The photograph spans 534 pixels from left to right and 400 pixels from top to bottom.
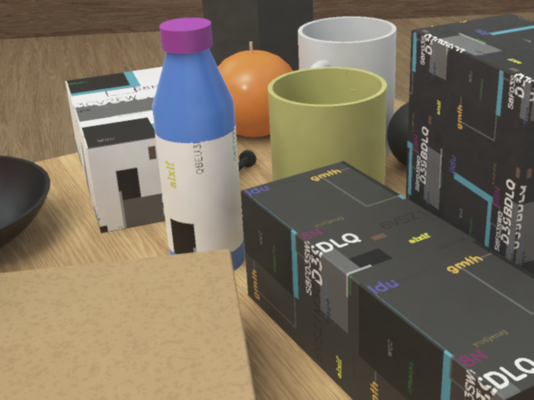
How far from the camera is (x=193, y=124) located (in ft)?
1.54

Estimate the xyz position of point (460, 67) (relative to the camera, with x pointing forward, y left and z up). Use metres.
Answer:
(0.393, -0.095, 0.065)

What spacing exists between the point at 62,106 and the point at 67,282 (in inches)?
106.27

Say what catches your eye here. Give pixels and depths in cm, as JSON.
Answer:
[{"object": "box", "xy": [476, 130], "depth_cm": 39.1}]

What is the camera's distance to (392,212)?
43.0 cm

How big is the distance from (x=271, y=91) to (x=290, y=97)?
0.136 feet

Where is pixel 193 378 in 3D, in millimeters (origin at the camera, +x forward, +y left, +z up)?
(344, 31, -77)

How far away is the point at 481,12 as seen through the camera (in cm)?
387.2

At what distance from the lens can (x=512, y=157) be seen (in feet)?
1.21

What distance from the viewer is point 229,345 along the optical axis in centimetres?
36.4

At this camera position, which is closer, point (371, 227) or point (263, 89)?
point (371, 227)

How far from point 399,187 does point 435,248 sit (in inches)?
9.07

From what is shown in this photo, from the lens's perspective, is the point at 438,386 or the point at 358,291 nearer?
the point at 438,386

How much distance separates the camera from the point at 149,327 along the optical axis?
1.245ft

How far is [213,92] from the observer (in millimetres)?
470

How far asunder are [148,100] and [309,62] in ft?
0.43

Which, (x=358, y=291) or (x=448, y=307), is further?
(x=358, y=291)

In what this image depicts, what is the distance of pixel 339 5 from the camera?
151.54 inches
